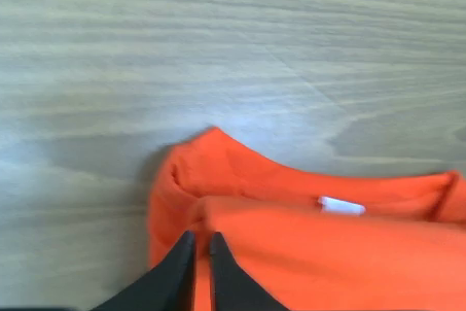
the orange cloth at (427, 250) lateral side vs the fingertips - Right
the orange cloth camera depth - 22.3 cm
